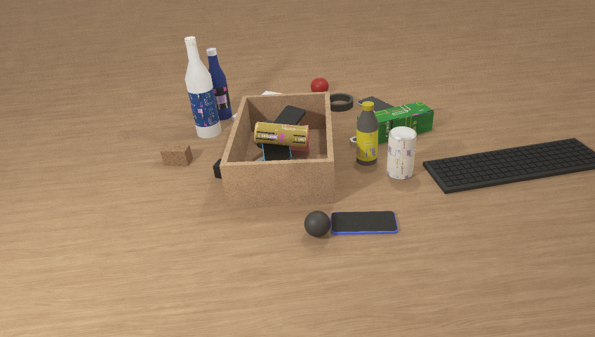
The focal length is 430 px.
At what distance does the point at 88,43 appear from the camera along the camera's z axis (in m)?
2.295

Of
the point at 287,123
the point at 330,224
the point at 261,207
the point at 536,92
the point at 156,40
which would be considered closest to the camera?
the point at 330,224

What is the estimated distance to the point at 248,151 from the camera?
4.107 feet

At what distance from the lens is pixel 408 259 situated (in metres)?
0.866

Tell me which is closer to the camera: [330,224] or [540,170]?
[330,224]

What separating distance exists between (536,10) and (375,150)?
66.25 inches

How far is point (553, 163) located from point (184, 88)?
1.277 m

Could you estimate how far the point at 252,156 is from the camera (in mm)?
1228

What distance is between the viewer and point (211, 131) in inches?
52.37

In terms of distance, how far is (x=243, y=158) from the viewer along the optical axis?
1192mm

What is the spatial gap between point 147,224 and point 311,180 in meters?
0.398

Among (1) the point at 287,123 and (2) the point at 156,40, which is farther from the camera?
(2) the point at 156,40

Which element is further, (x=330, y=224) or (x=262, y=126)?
(x=262, y=126)

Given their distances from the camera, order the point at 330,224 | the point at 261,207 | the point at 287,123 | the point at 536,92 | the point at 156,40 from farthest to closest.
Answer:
the point at 156,40 → the point at 536,92 → the point at 287,123 → the point at 261,207 → the point at 330,224

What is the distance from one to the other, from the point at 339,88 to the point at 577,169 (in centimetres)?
80.2

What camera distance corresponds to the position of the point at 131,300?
827mm

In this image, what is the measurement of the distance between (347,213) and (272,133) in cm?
27.5

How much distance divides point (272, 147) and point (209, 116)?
0.299m

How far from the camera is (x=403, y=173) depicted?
1.073 metres

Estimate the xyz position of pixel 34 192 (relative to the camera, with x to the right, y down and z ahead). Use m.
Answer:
(-0.706, 0.065, 1.156)

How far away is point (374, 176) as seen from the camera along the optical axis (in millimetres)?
1110

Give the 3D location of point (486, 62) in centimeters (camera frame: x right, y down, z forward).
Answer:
(74.4, -41.8, 169.7)

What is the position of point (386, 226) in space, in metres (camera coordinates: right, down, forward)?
(0.193, 0.126, 0.939)
